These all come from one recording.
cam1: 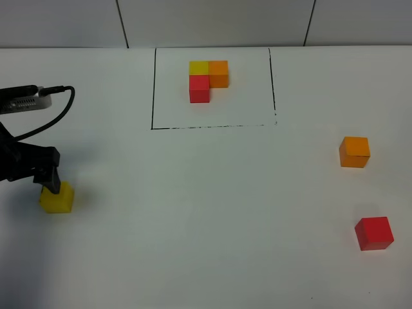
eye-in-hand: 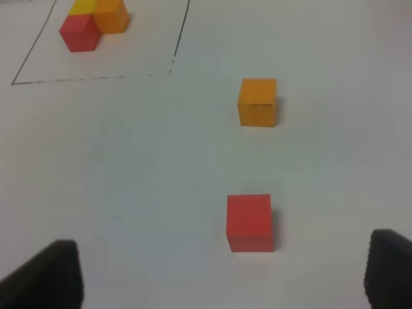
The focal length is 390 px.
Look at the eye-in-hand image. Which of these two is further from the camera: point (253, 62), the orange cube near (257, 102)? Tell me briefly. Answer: Point (253, 62) is the farther one.
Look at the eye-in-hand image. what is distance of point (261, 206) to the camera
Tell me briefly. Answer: Maybe 35.5 cm.
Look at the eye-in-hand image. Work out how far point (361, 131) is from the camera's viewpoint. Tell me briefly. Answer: Approximately 43.4 cm.
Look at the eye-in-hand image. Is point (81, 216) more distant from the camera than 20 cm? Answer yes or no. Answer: yes
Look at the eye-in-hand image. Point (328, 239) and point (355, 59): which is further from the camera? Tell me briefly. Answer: Point (355, 59) lies farther out.
